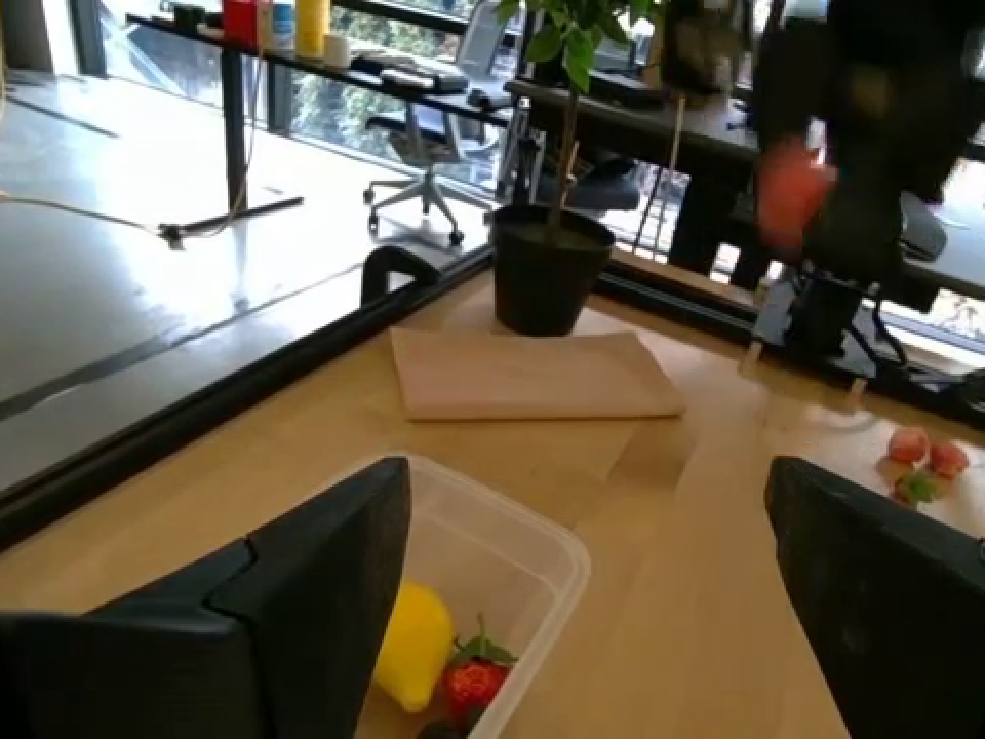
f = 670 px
(1) how much left or right till im lined up with the flat brown board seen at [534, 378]
Roughly is fine.
Solution: left: 8 mm
(2) How far does the TCP still need to travel forward to reach the level of the flat brown board? Roughly is fine.
Solution: approx. 419 mm
